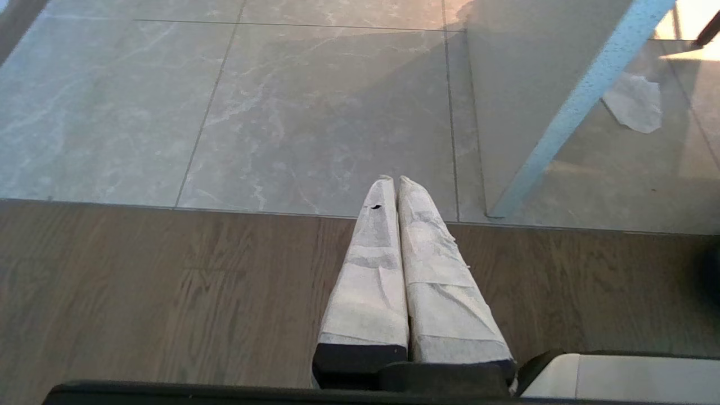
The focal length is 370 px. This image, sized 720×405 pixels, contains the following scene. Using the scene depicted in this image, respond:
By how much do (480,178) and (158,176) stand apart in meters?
0.747

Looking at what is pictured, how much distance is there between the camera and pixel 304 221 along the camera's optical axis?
79.2cm

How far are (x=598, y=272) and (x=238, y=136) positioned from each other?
33.98 inches

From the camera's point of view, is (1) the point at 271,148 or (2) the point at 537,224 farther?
(1) the point at 271,148

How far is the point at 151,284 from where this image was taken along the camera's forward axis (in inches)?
28.62

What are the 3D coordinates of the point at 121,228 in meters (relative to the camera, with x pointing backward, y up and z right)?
(-0.785, -0.041, -0.510)

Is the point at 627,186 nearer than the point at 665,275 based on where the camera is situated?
No

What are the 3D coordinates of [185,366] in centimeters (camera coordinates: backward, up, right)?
(-65.7, -28.4, -31.1)

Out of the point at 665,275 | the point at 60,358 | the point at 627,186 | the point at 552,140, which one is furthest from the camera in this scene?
the point at 627,186

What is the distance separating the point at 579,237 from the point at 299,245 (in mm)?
598

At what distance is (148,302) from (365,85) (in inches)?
28.53

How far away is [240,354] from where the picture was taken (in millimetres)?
665

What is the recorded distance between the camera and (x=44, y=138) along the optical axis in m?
0.897

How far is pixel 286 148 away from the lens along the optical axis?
0.883m

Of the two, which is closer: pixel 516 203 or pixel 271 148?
pixel 516 203

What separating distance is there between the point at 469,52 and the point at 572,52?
2.026ft

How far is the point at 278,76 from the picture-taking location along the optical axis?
0.997 meters

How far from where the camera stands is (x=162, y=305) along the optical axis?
0.708 metres

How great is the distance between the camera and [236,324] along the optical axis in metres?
0.689

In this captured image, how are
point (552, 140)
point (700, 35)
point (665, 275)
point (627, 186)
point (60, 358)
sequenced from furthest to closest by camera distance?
point (700, 35) → point (627, 186) → point (665, 275) → point (60, 358) → point (552, 140)

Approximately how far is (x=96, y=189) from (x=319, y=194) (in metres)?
0.510

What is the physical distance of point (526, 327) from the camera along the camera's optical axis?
0.690m

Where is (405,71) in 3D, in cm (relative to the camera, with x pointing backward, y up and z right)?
(-100.5, 38.2, 13.0)
